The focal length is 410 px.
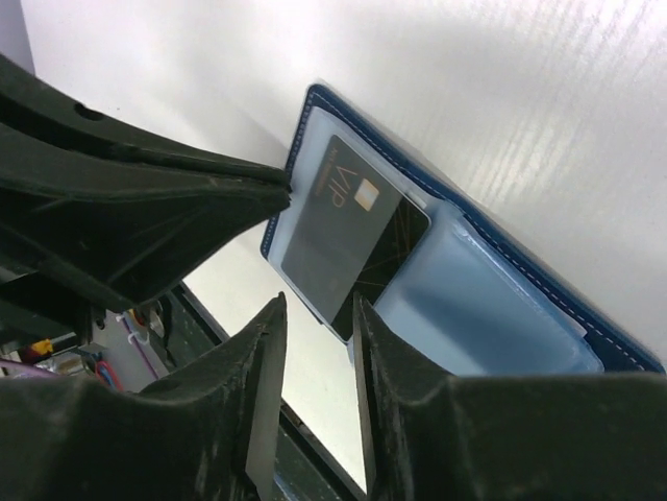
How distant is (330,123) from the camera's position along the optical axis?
0.165 meters

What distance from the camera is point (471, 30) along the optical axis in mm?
122

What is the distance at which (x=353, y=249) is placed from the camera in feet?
0.564

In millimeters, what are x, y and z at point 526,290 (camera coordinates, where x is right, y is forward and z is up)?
(58, 125, -12)

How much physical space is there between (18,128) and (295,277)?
12.6 centimetres

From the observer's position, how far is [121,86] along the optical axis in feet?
1.047

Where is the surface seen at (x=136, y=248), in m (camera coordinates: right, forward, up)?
(-0.078, 0.158, 0.001)

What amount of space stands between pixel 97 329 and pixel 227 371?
0.346 ft

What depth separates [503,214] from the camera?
132mm

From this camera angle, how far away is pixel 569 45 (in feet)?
0.348

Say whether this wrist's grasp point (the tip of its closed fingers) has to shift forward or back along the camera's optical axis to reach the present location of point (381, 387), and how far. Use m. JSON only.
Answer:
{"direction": "back", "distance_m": 0.076}

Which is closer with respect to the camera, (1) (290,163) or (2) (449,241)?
(2) (449,241)

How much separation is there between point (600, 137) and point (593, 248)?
3.1 centimetres

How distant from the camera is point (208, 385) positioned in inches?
2.91

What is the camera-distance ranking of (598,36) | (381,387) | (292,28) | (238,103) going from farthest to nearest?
1. (238,103)
2. (292,28)
3. (598,36)
4. (381,387)

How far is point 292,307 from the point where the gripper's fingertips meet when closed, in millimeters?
93

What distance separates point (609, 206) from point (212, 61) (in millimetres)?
204

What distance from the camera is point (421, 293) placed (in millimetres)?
153

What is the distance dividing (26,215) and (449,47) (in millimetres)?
140

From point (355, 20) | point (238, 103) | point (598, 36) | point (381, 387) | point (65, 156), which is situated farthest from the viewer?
point (238, 103)

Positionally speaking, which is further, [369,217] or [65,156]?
[369,217]

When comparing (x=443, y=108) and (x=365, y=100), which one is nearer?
(x=443, y=108)

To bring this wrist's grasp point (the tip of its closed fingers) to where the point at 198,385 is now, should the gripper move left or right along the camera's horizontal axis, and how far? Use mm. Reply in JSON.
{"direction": "left", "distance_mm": 19}

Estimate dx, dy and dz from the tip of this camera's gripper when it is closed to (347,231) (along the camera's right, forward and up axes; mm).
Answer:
(11, 22, 29)

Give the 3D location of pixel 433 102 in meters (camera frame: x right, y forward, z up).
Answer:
(0.033, 0.138, 0.051)

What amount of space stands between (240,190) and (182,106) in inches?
5.34

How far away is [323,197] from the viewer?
176 mm
